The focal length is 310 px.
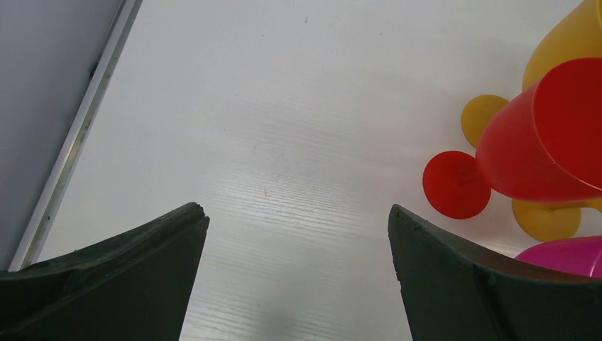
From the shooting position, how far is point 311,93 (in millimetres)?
346

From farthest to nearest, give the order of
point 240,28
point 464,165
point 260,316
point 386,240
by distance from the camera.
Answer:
point 240,28 → point 464,165 → point 386,240 → point 260,316

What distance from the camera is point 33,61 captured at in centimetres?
30.9

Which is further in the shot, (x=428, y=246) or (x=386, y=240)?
(x=386, y=240)

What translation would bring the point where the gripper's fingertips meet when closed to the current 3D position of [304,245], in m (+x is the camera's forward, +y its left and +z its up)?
(0.158, -0.004, -0.055)

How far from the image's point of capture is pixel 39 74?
0.319 metres

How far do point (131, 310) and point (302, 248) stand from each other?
8.92 inches

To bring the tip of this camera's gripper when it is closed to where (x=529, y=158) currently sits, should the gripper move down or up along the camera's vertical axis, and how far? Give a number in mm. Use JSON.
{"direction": "up", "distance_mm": 25}

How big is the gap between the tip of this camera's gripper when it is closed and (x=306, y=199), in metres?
0.169

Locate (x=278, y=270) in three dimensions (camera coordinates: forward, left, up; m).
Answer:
(0.301, 0.026, -0.094)

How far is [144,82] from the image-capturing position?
0.339m

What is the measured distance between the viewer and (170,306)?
11.2 cm

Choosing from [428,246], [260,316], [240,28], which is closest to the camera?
[428,246]

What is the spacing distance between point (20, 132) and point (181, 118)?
160 millimetres

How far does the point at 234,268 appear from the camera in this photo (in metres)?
0.299

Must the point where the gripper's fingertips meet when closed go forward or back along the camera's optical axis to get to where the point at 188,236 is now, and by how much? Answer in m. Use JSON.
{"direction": "back", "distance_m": 0.023}

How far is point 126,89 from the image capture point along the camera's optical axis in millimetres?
336

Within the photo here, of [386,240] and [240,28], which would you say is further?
[240,28]

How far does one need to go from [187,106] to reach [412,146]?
249mm

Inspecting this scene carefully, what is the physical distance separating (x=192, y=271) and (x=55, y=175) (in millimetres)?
297

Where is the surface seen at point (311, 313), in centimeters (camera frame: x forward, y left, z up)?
(29.3, -0.6, -13.3)

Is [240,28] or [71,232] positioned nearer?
[71,232]

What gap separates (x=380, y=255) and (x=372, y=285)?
0.099ft

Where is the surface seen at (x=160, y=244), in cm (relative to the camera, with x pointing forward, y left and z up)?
(10.4, 4.9, -2.4)

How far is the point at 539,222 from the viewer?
0.322m

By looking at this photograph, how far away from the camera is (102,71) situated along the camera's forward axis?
357 millimetres
